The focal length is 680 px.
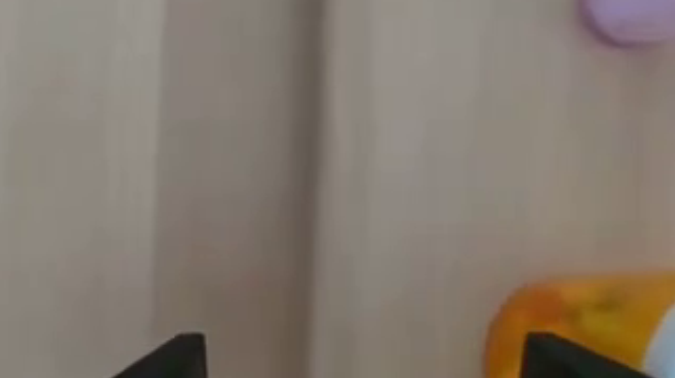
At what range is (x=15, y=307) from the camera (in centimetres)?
17.4

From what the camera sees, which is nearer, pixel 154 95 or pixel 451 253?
pixel 451 253

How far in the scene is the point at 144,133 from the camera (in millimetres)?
186

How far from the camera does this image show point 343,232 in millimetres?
148

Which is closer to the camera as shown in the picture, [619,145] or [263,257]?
[619,145]

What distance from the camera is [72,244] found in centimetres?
17.9

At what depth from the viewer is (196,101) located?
189 mm

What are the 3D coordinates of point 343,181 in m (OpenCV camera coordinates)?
(0.001, -0.001, 0.149)

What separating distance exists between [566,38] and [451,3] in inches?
1.10

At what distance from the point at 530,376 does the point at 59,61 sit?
14.8 centimetres

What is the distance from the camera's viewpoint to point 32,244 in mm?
177

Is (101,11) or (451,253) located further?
(101,11)

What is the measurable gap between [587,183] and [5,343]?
0.15 meters

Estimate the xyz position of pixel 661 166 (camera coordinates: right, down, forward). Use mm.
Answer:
(74, -5, 162)

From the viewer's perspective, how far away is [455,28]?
0.516ft

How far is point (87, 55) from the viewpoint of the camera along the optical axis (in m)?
0.19

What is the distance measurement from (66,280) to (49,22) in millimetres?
71
